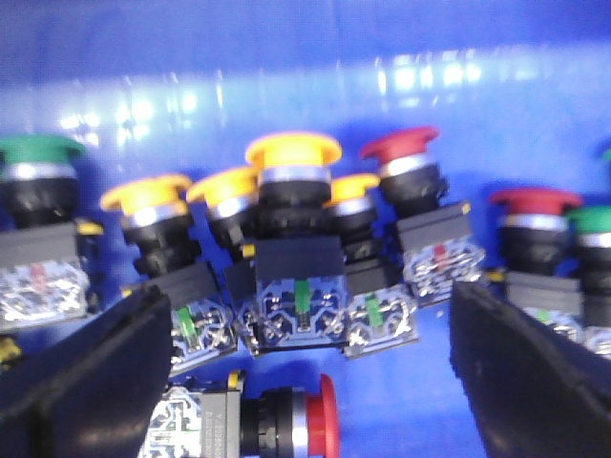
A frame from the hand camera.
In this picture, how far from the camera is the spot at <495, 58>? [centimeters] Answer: 25.1cm
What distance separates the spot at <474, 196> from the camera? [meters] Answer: 0.237m
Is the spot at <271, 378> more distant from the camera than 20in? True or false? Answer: false
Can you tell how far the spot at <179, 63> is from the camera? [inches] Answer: 9.2in
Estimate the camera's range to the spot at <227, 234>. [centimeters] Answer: 19.5cm
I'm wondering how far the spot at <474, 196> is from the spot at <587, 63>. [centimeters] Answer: 10.0cm
